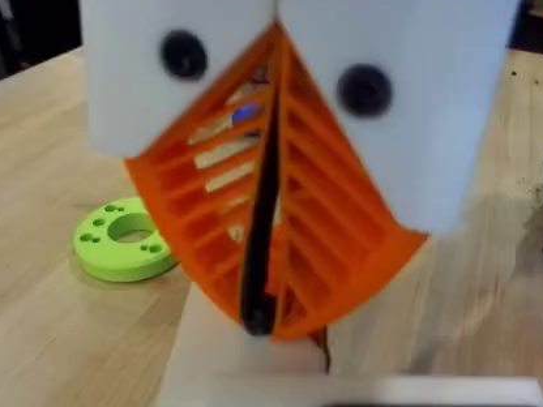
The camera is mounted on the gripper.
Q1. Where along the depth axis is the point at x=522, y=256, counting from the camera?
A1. 40.4 centimeters

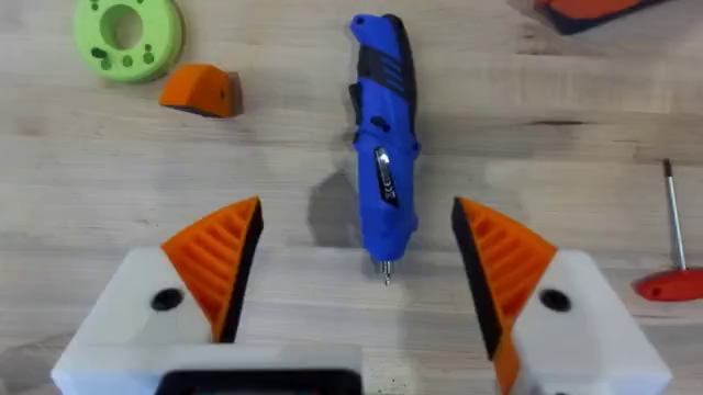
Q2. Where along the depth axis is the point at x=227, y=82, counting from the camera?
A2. 35.0 centimeters

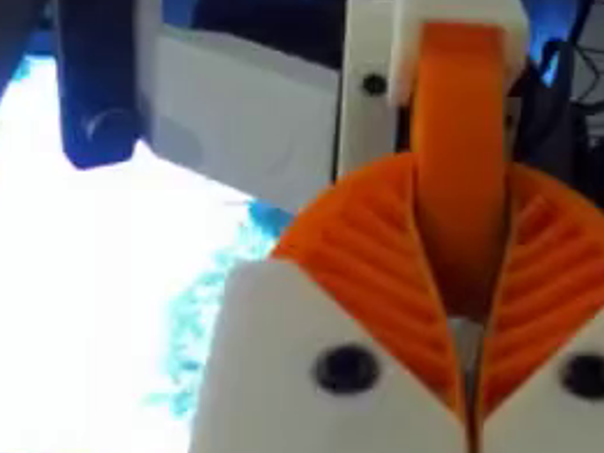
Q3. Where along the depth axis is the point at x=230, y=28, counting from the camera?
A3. 34.7 centimeters

